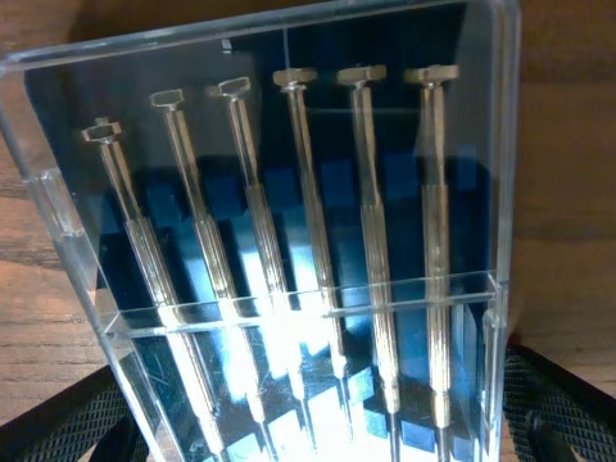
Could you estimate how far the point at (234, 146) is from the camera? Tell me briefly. Approximately 0.071 meters.
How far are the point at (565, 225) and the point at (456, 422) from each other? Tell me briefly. Just about 0.047 meters.
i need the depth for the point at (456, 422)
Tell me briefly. Roughly 0.088 meters from the viewpoint.
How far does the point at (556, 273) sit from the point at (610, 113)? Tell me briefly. Around 0.032 meters.
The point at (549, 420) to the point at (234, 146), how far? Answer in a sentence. They're about 0.077 meters apart.
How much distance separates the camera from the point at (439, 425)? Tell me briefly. 0.088 meters from the camera.
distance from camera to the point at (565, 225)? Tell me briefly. Depth: 0.078 meters.
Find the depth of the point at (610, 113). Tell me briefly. Somewhere near 0.068 meters.
